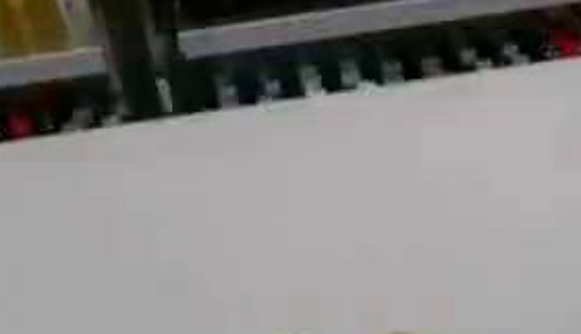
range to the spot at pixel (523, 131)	0.50 m
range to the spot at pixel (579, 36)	1.22 m
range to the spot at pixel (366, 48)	1.28 m
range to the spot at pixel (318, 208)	0.44 m
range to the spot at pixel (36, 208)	0.48 m
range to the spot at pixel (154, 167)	0.52 m
